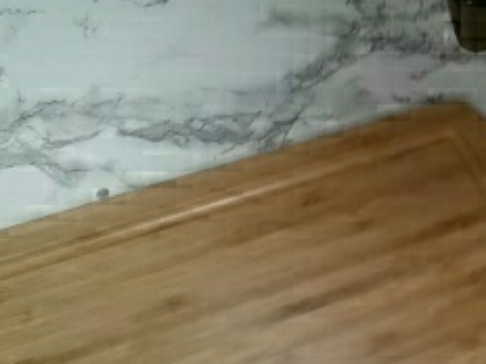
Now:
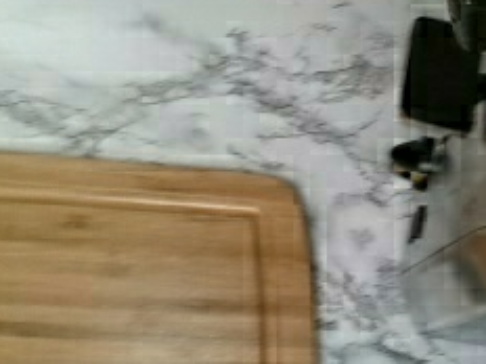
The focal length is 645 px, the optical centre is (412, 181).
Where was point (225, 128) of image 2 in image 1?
[382, 82]
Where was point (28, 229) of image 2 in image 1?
[275, 219]
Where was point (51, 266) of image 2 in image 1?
[309, 242]
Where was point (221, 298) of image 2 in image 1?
[457, 215]
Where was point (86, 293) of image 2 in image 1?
[349, 252]
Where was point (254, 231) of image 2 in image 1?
[456, 151]
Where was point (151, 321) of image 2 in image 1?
[411, 254]
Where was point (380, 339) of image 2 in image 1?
out of view
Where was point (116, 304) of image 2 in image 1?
[377, 252]
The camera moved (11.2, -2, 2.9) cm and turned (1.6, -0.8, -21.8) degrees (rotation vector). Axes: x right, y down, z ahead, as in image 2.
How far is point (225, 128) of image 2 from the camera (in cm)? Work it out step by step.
Same point in image 1: (382, 82)
Lens distortion: small
Corrected for the turn = (382, 82) rotated by (-1.6, 0.8, 21.8) degrees = (426, 98)
Disparity in x = 426 − 225 = 201 px
Pixels from centre = 426 − 412 = 14 px
Depth = (focal length × move right − pixels from centre × move ahead) / disparity = (645 × 11.2 − 14 × 2.9) / 201 = (7224 − 40.6) / 201 = 7183.4 / 201 = 35.7 cm
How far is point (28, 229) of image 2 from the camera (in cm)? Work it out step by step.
Same point in image 1: (275, 219)
Lens distortion: small
Corrected for the turn = (275, 219) rotated by (-1.6, 0.8, 21.8) degrees = (276, 185)
Disparity in x = 276 − 28 = 248 px
Pixels from centre = 276 − 412 = -136 px
Depth = (focal length × move right − pixels from centre × move ahead) / disparity = (645 × 11.2 − (-136) × 2.9) / 248 = (7224 − (-394.4)) / 248 = 7618.4 / 248 = 30.7 cm
